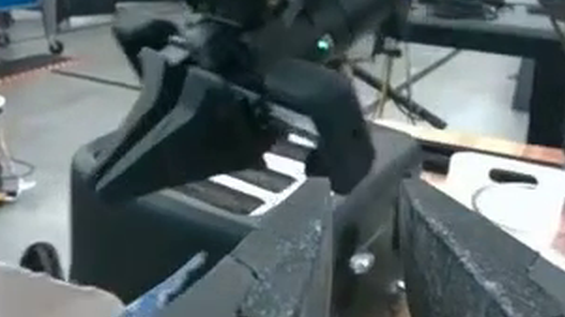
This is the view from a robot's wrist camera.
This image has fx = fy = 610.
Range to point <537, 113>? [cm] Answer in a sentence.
Relative to the camera, point <537, 113> sits at a depth of 117.4 centimeters.
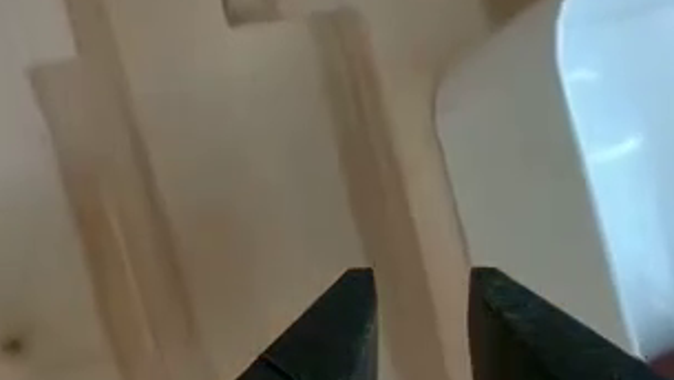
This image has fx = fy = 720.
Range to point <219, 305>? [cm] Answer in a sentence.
Relative to the camera, point <219, 305> sits at a depth of 22.0 centimeters.
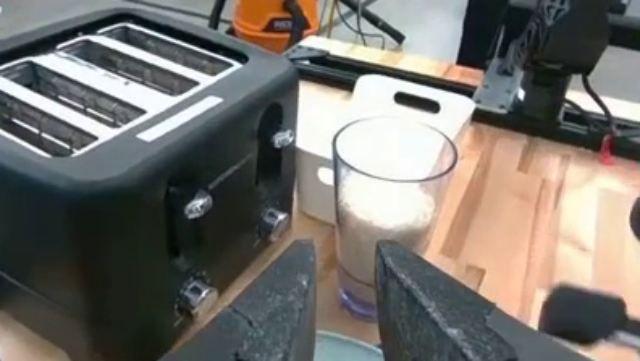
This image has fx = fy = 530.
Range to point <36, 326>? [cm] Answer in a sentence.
Relative to the camera, point <36, 326> sits at a depth of 36.7 centimeters.
